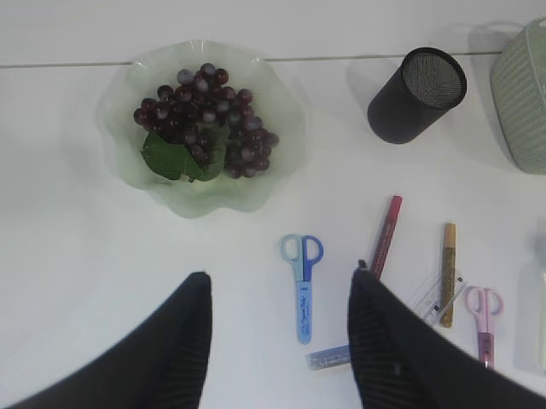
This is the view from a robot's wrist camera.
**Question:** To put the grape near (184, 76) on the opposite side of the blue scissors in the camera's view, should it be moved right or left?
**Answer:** right

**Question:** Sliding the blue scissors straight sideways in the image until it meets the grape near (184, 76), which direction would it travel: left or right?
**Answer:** left

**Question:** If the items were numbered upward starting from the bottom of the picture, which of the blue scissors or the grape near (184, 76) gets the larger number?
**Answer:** the grape

